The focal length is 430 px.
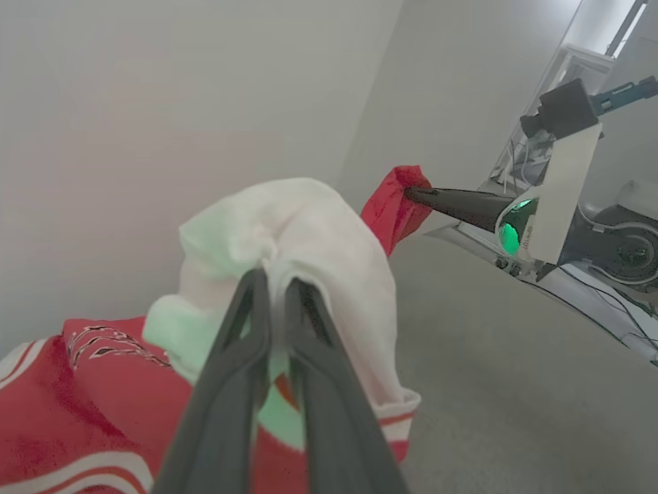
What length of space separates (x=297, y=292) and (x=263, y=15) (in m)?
0.425

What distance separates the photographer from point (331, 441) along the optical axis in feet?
0.209

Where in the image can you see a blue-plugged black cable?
(631, 92)

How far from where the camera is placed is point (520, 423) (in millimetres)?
403

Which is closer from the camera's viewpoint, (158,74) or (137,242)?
(158,74)

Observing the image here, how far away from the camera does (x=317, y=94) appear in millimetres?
567

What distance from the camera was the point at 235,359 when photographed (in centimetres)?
7.5

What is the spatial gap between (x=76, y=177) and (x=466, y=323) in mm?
457

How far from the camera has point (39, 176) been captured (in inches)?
13.55

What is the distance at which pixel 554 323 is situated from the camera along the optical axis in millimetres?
641

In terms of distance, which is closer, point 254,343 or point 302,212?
point 254,343

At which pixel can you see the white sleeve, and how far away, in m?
(318, 241), 0.107 m

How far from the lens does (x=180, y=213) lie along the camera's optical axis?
491mm

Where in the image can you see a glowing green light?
(509, 238)

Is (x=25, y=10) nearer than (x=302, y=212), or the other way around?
(x=302, y=212)

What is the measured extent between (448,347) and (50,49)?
459 millimetres

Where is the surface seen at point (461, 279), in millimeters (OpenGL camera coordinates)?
(194, -48, -658)

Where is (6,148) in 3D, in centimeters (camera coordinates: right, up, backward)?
(-25.3, 7.7, -31.3)

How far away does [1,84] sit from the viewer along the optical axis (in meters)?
0.287

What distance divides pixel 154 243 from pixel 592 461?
482 mm
